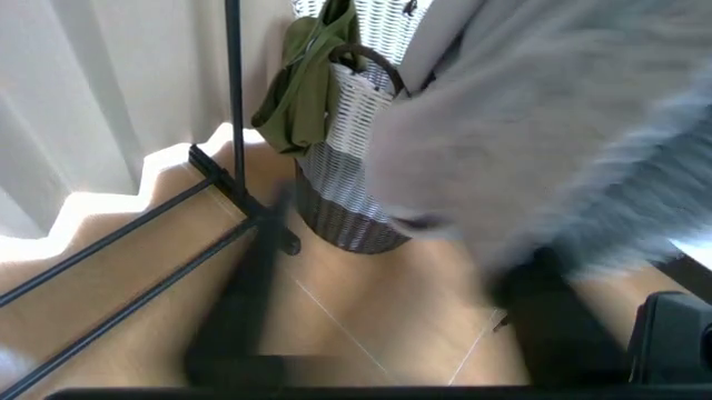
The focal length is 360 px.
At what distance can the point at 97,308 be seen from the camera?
65.3 cm

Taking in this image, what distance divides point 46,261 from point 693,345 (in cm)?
93.7

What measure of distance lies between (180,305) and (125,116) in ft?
1.250

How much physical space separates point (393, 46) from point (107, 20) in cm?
52.2

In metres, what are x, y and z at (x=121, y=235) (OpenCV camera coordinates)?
(-0.468, 0.078, 0.744)

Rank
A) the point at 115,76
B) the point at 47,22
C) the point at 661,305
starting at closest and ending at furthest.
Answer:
the point at 661,305, the point at 47,22, the point at 115,76

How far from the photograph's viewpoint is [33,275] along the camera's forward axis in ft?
2.168

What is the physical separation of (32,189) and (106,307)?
0.247 metres

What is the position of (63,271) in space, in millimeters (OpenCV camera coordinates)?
(-537, 141, 678)

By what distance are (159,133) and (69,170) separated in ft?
0.610

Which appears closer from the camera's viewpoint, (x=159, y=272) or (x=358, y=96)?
(x=358, y=96)

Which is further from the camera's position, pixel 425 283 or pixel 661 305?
pixel 425 283

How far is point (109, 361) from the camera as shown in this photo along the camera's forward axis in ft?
1.992

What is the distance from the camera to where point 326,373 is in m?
0.669

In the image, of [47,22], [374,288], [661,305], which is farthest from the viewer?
[374,288]

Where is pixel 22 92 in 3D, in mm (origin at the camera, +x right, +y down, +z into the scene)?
(-479, -153, 532)

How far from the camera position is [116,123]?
0.685 metres

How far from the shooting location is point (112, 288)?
67.9 cm

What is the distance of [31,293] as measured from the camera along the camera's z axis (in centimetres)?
64.4

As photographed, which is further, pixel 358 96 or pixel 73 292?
pixel 73 292

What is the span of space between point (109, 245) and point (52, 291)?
4.69 inches

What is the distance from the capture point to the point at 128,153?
2.436 ft

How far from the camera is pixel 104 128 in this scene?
2.093 ft
